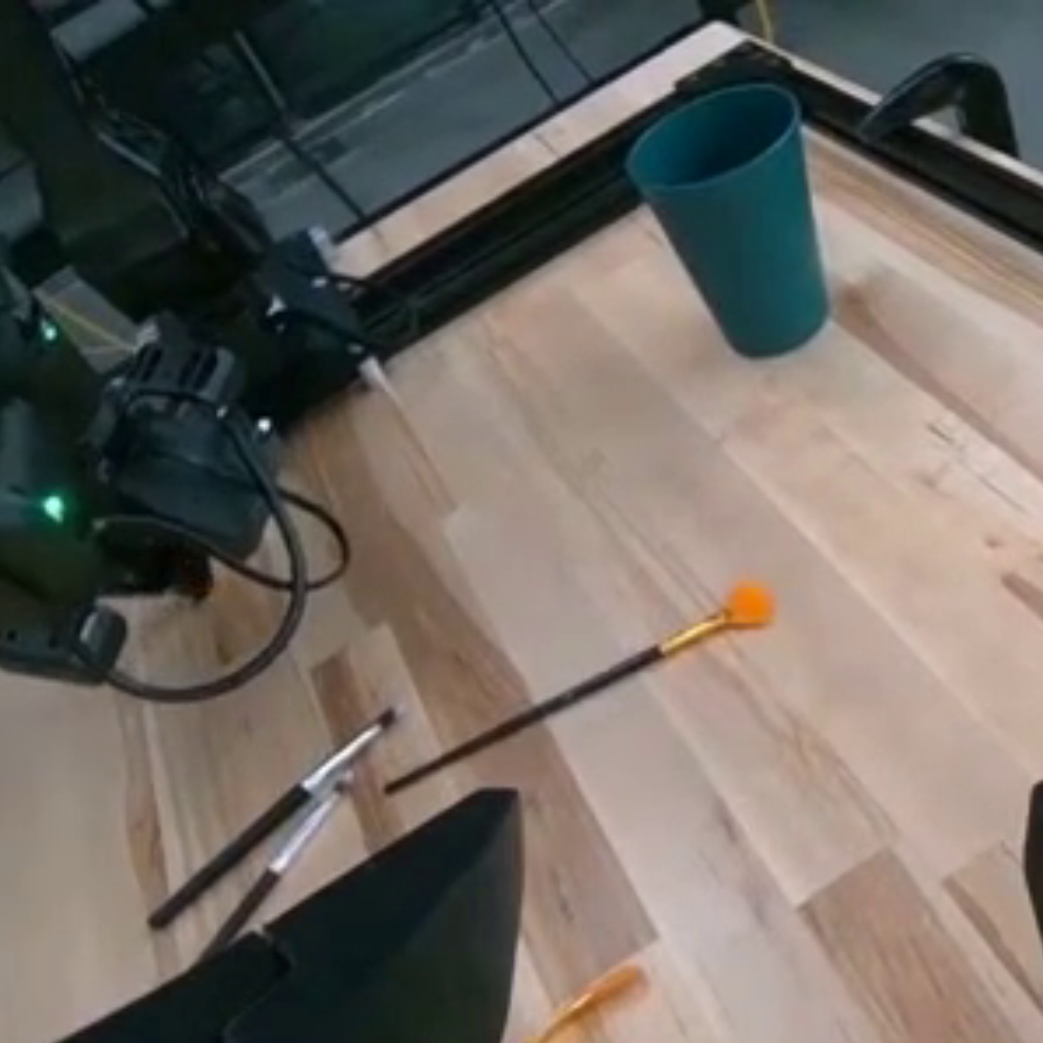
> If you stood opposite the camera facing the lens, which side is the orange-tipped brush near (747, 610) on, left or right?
left
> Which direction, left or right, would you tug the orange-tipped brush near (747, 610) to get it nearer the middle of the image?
left
